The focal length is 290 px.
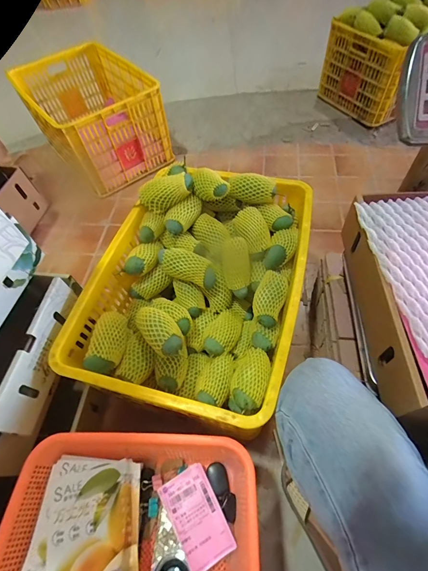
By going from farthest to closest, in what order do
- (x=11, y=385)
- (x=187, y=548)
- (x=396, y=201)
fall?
(x=396, y=201) > (x=11, y=385) > (x=187, y=548)

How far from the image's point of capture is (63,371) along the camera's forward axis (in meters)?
0.516

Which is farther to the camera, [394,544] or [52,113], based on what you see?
[52,113]

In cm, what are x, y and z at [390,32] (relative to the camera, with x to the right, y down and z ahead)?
(72.6, -103.4, 118.6)

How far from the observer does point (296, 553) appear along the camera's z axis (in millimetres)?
568

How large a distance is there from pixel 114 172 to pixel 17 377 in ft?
3.220

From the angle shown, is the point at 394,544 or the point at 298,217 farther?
the point at 298,217

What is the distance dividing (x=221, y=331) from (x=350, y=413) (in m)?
0.349

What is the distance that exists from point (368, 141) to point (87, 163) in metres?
1.311

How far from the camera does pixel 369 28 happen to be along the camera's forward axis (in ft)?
4.067

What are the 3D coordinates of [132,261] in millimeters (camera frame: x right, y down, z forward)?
(-188, -54, 675)

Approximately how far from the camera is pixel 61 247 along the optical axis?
114.2cm

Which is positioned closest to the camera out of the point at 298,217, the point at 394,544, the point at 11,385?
the point at 394,544

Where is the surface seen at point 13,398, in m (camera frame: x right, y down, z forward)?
(-0.339, 0.192, 0.490)

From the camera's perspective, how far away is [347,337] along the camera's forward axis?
0.618 meters

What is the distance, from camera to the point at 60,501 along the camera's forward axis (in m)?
0.472

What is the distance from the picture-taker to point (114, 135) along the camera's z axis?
3.783 ft

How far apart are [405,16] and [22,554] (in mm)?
1939

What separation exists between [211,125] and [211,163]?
35.5 cm

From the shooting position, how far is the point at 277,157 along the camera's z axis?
1434 millimetres

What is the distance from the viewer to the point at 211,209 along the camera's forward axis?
0.811 m

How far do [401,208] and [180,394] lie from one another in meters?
0.577

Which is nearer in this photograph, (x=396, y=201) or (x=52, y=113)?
(x=396, y=201)
